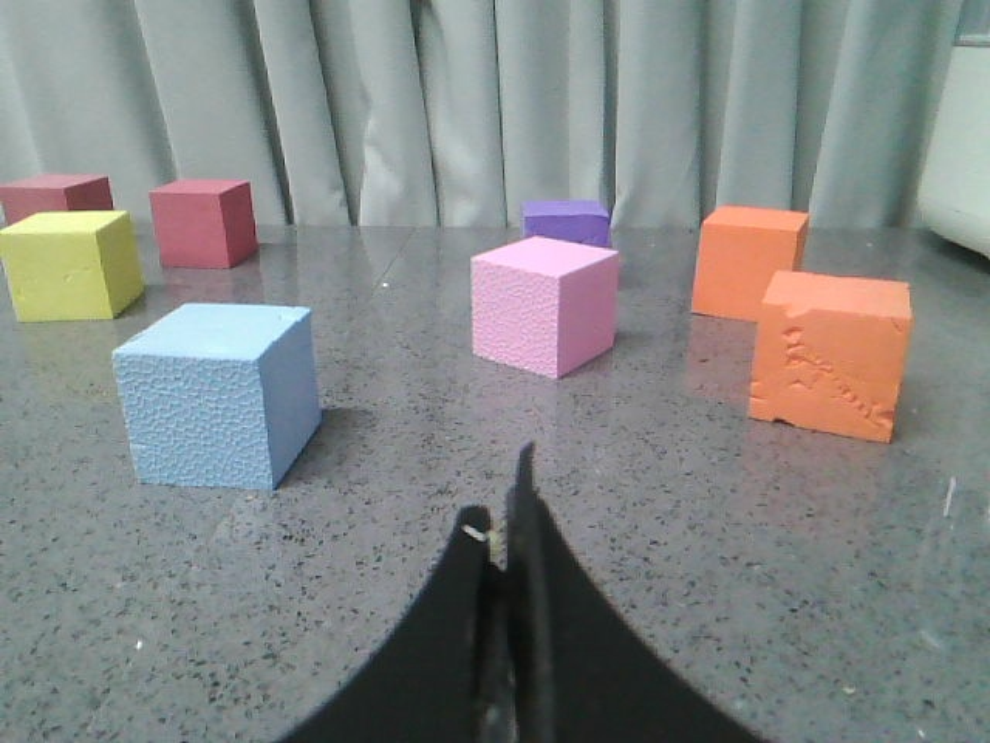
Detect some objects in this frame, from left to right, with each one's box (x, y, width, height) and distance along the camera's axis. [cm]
- gray curtain: [0, 0, 959, 226], 74.7 cm
- yellow cube: [0, 211, 144, 111], 49.5 cm
- pink cube: [0, 173, 114, 53], 63.6 cm
- light blue cube: [113, 303, 209, 186], 30.4 cm
- pink cube: [150, 180, 108, 88], 61.1 cm
- pink cube: [472, 237, 147, 141], 40.7 cm
- purple cube: [523, 200, 88, 48], 53.9 cm
- orange cube: [691, 206, 118, 116], 48.9 cm
- orange cube: [749, 271, 164, 172], 34.7 cm
- white rounded object: [919, 46, 71, 211], 59.7 cm

